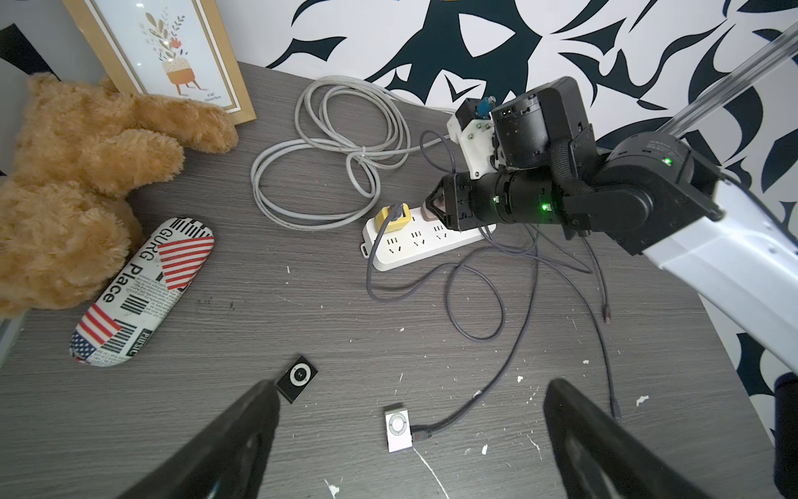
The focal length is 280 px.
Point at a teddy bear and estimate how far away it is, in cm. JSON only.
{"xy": [86, 150], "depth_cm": 27.8}
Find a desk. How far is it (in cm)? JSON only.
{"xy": [302, 310], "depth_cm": 36.6}
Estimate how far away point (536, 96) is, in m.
0.222
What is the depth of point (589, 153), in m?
0.232
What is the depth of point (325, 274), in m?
0.395
